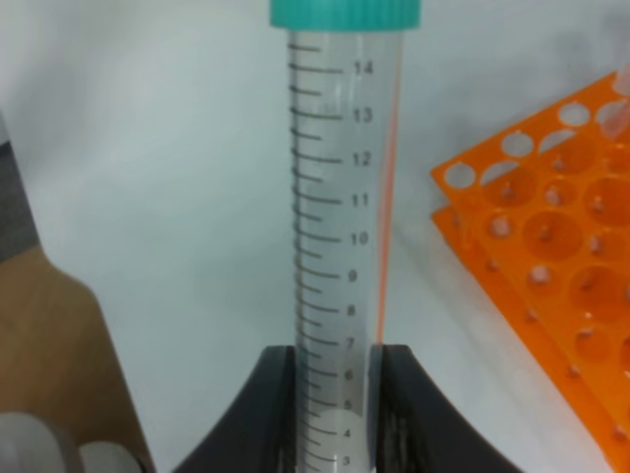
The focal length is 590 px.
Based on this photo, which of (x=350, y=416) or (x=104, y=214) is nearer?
(x=350, y=416)

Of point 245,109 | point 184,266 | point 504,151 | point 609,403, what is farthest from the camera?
point 245,109

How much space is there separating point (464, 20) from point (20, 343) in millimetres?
846

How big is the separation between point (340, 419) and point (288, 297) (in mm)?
241

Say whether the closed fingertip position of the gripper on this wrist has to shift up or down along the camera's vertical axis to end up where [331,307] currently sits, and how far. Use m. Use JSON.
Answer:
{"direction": "up", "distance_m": 0.019}

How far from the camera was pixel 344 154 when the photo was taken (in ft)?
0.291

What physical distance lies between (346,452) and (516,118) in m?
0.300

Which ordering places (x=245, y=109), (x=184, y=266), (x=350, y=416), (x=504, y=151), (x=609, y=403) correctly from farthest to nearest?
(x=245, y=109) > (x=184, y=266) > (x=504, y=151) > (x=609, y=403) > (x=350, y=416)

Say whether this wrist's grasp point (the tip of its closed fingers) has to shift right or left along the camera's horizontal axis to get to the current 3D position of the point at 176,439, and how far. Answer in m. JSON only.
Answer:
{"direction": "left", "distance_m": 0.079}

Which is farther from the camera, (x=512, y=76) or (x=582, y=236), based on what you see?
(x=512, y=76)

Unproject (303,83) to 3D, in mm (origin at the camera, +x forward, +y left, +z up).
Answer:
(87, 1, 23)

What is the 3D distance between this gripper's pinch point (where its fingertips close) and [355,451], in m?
0.015

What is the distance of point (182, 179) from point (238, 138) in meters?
0.046

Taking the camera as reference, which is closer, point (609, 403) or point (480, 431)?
point (609, 403)

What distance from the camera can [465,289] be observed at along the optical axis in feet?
1.086

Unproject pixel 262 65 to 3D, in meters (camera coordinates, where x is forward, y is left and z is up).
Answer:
(0.414, 0.035, 0.121)

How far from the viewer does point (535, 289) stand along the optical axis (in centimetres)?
27.9

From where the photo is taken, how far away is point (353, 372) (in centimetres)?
10.3

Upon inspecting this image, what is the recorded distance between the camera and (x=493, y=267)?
32.3cm

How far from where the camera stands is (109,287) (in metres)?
0.364

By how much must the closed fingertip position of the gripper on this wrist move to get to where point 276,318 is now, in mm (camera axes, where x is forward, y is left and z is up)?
(222, 26, -14)

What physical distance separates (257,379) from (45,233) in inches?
13.05

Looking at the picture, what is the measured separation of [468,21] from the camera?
15.32 inches

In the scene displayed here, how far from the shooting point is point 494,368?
0.319 m

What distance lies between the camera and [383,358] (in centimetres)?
11.1

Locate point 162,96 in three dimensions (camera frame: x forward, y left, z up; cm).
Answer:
(41.8, 10.5, 10.1)

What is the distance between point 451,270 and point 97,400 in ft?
2.297
